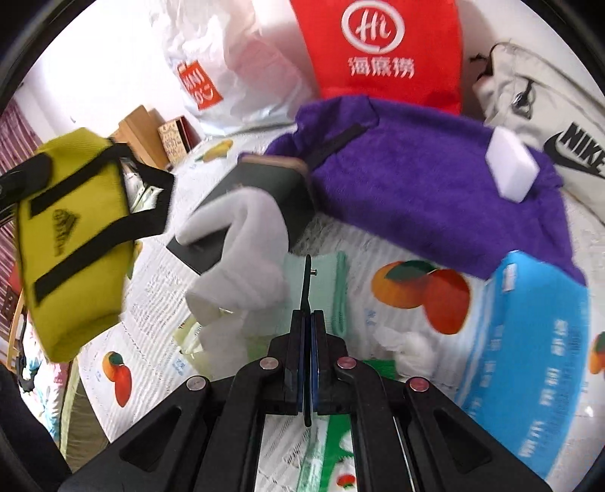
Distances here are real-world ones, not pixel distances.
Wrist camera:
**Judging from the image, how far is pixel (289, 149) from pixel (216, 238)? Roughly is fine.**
16 cm

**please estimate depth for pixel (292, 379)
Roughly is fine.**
7 cm

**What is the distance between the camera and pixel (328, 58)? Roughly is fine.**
25 cm

